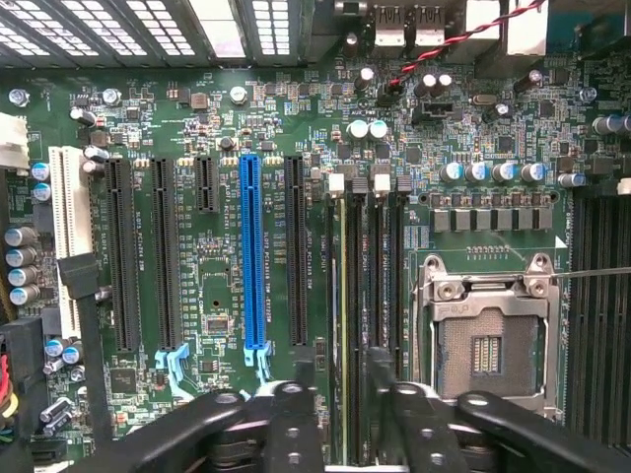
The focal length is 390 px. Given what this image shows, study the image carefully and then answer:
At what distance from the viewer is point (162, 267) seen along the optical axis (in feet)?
0.593

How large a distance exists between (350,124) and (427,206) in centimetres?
5.5

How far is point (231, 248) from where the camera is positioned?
18.8 centimetres

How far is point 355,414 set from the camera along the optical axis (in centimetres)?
19.4

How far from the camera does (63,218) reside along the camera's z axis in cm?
17.0

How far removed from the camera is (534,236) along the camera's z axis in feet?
0.637

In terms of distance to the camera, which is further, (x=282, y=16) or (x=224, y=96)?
(x=224, y=96)

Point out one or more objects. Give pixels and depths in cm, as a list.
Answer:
- open processor socket (482,341): 19.6 cm
- ram (344,285): 19.0 cm

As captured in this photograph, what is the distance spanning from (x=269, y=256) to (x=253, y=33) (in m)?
0.096

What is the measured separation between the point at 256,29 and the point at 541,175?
0.473 feet

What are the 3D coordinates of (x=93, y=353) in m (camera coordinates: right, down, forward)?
(-0.102, 0.052, 0.177)

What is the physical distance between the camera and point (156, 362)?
191 mm

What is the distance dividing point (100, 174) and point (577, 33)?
0.775ft

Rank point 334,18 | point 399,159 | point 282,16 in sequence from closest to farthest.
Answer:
point 282,16 → point 334,18 → point 399,159

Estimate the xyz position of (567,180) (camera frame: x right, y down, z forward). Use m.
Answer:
(0.124, -0.030, 0.188)

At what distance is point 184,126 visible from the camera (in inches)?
7.18

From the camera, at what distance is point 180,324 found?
0.189 m

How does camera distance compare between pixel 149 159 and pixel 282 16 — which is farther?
pixel 149 159
